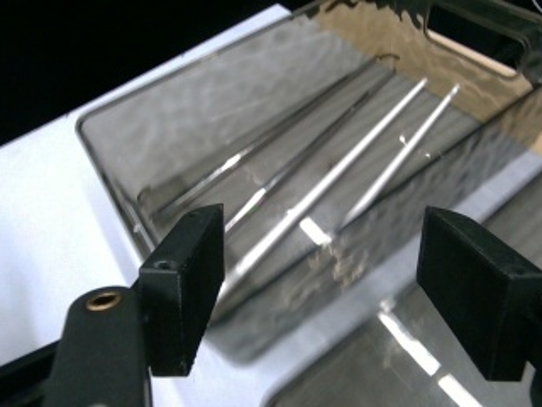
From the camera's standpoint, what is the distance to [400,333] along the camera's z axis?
19.4cm

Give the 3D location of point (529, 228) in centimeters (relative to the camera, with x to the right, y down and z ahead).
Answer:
(15.7, 1.5, 21.6)

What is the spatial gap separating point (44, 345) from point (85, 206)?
0.332 ft

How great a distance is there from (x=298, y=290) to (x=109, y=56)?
1.162ft

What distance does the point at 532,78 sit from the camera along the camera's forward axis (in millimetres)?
235

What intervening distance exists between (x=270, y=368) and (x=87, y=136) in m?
0.166

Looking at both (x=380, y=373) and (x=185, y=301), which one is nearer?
(x=185, y=301)

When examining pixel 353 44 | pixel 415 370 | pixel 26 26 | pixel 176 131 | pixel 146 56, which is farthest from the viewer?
pixel 146 56

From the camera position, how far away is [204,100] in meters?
0.258

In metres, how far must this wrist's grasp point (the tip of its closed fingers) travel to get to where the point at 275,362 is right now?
0.115

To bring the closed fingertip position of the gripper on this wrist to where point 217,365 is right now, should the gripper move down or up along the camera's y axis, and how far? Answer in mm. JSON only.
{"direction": "down", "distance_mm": 80}

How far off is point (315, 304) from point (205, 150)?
0.150m

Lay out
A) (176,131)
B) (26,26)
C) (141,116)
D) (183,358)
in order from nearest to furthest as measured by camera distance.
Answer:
1. (183,358)
2. (141,116)
3. (176,131)
4. (26,26)

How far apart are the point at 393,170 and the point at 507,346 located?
196 millimetres

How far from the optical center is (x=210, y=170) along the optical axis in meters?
0.280

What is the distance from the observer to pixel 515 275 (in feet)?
0.218

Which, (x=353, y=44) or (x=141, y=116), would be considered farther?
(x=353, y=44)

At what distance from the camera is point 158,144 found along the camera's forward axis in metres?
0.259

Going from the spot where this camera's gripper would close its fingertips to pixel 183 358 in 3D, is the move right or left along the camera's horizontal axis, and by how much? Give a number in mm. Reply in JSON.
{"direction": "left", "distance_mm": 30}

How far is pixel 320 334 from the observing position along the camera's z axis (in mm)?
201

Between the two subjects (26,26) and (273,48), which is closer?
(273,48)

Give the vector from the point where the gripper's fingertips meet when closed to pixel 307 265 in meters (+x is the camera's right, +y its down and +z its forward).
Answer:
(0.002, 0.017, 0.038)

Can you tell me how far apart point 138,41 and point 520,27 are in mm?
357

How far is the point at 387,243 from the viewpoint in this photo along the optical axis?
0.198m

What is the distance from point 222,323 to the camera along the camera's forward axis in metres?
0.136

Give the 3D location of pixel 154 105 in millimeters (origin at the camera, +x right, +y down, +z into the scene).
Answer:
(-74, -63, 239)

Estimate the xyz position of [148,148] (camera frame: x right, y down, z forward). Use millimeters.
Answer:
(-84, -38, 256)
